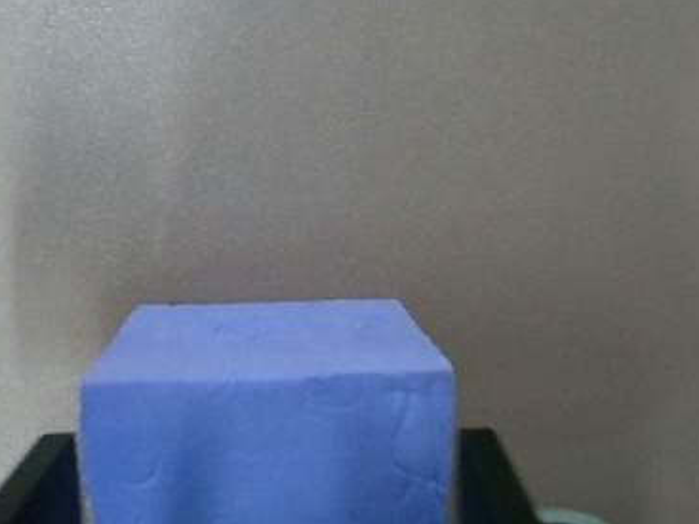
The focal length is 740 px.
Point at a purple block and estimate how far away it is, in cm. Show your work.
Pixel: (269, 441)
Edges: (84, 466), (450, 466)
Apparent span = 450 - 84 = 366 px
Physical span ~ 6.1 cm
Distance from the camera = focal length * physical span / apparent span = 740 * 6.1 / 366 = 12.3 cm
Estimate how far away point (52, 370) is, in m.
0.171
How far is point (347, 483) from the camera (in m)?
0.123
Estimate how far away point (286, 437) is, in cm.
12.0
